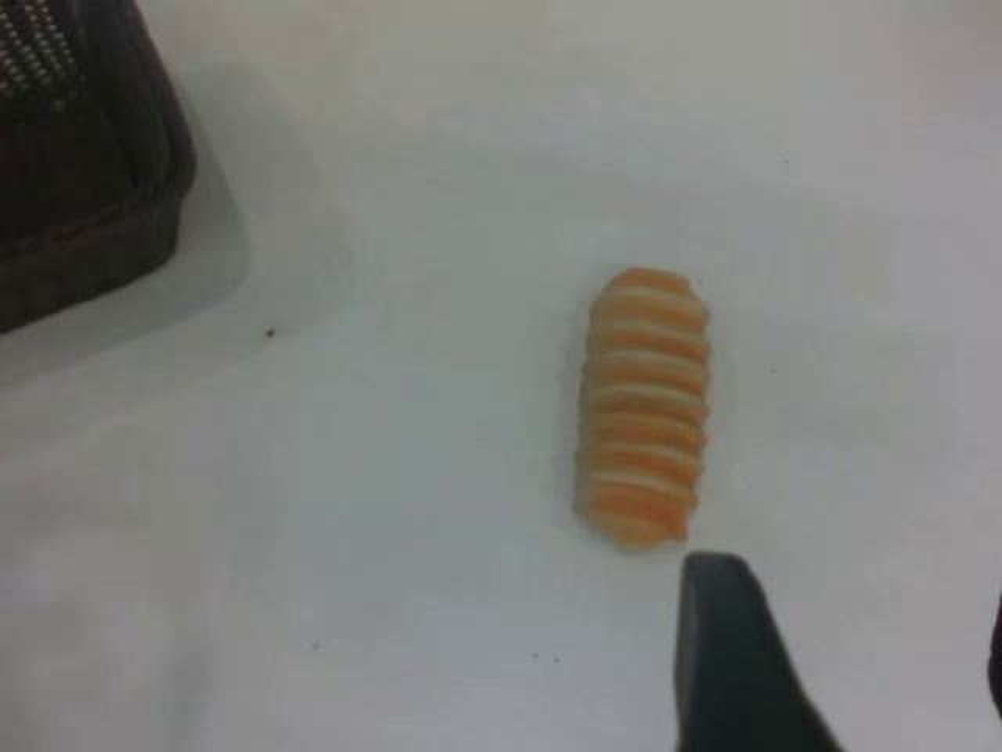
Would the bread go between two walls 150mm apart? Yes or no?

yes

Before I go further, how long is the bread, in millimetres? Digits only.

150

